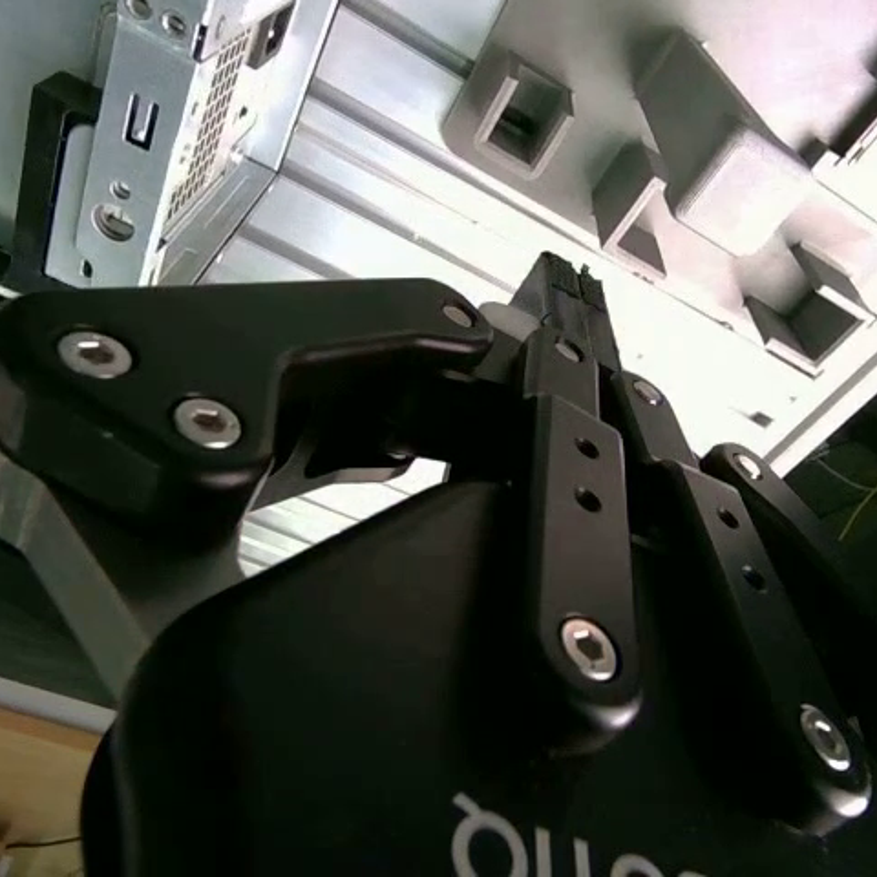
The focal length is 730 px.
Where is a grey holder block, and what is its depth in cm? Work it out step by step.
Position in the image: (631, 183)
Opposite edges: (628, 263), (631, 144)
Span in the image = √((631 − 628)² + (263 − 144)²) = 119 px
True span ≈ 5.4 cm
Depth = focal length × true span / span in the image = 730 × 5.4 / 119 = 33.1 cm
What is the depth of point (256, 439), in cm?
7.7
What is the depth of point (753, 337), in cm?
39.0
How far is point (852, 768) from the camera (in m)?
0.073
